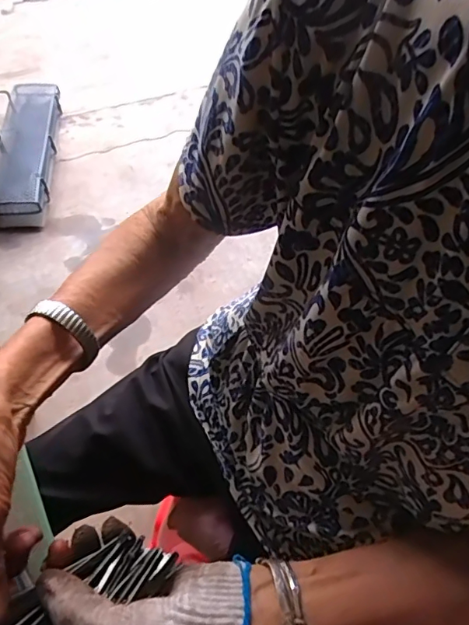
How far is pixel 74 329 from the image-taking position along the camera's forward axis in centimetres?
34.5

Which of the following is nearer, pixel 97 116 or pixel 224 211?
pixel 224 211

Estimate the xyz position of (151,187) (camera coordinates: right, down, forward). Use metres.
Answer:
(-0.266, -0.398, 1.533)

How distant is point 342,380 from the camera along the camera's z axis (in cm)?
30.9

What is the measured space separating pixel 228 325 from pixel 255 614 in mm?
287

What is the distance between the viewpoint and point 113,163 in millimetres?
1587

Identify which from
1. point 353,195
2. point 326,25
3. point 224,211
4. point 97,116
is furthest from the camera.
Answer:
point 97,116

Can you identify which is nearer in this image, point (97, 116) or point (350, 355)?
point (350, 355)

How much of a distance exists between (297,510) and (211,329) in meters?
0.220

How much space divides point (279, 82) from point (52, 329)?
0.217m

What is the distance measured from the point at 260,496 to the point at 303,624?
16.6 centimetres

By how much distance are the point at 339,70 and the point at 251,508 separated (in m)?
0.395

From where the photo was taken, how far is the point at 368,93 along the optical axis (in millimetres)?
214

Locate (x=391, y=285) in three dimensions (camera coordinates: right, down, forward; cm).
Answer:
(7.8, -1.3, 24.0)

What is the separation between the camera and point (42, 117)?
1796 millimetres

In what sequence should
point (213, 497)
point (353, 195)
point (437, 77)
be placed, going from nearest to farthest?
point (437, 77) → point (353, 195) → point (213, 497)

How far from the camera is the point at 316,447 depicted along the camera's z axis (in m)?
0.379

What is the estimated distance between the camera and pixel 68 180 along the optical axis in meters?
1.534

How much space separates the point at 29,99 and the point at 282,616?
187.6 cm

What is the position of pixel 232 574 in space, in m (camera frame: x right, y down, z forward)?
(-0.001, 0.162, 0.289)

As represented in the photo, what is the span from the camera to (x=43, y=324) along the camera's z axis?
1.089 feet

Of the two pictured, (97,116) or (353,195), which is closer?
(353,195)

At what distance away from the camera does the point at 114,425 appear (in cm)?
53.2
